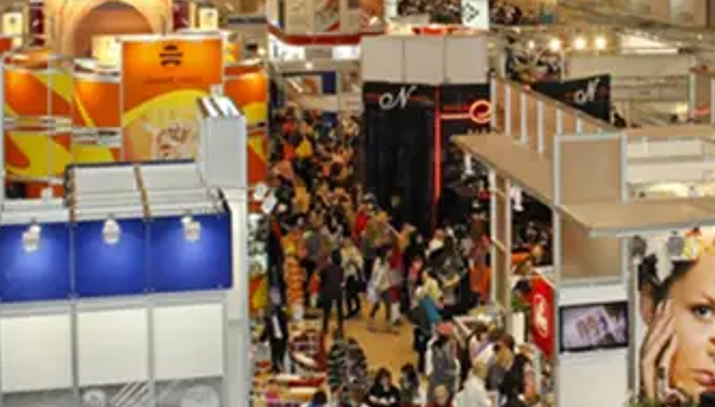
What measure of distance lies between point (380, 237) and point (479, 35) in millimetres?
3470

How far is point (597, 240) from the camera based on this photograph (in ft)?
51.2

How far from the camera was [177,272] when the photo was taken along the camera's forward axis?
13500mm

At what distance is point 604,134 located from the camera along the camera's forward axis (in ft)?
49.9

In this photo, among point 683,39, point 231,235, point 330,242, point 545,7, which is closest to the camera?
point 231,235

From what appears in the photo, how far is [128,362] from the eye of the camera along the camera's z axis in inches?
538

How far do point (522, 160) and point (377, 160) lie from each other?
22.7ft

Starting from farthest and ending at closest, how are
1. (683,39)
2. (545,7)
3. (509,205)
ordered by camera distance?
(545,7)
(683,39)
(509,205)

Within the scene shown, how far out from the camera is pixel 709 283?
15387 millimetres

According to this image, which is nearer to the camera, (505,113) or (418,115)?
(505,113)

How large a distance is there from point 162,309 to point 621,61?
12.9 metres

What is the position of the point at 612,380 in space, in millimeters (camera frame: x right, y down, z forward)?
(1892, 1314, 15247)

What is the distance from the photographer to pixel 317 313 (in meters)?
20.9

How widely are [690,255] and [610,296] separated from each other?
2.30ft

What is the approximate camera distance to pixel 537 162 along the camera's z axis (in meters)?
16.6

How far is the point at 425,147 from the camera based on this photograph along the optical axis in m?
23.4

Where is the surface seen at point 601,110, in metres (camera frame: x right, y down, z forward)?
(2.62, -1.00, 22.07)

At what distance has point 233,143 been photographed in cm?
1548

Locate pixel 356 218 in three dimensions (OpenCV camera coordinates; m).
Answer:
(-0.01, 0.16, 22.60)

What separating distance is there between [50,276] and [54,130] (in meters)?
8.89

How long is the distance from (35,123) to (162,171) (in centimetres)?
670

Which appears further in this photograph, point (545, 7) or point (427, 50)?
point (545, 7)
